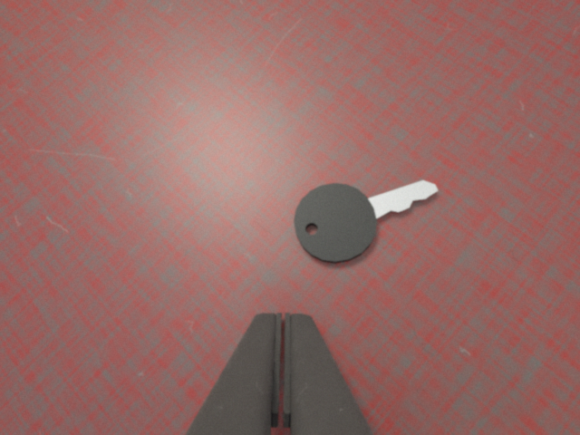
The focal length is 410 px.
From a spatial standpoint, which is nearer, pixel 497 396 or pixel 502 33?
pixel 497 396

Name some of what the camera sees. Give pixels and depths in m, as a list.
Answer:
- key [349,217]: 0.132 m

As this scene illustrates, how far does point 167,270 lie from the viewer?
0.445ft

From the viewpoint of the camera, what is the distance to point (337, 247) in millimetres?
129

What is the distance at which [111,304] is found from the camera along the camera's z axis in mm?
134

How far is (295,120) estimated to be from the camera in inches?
5.87

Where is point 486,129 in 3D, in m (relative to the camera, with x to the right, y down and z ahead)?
(0.068, -0.031, 0.140)

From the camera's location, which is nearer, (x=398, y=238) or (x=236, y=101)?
(x=398, y=238)

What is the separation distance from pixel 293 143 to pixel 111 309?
0.274ft

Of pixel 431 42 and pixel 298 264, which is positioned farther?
pixel 431 42

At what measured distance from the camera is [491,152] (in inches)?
5.40

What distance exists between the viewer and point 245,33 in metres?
0.164

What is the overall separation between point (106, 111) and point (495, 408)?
0.167 metres

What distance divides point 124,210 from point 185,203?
0.022 metres

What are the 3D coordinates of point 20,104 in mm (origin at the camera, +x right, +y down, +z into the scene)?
(-109, -46, 165)

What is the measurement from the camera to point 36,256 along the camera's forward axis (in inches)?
5.59

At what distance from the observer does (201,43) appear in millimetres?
165

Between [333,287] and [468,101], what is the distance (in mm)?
83
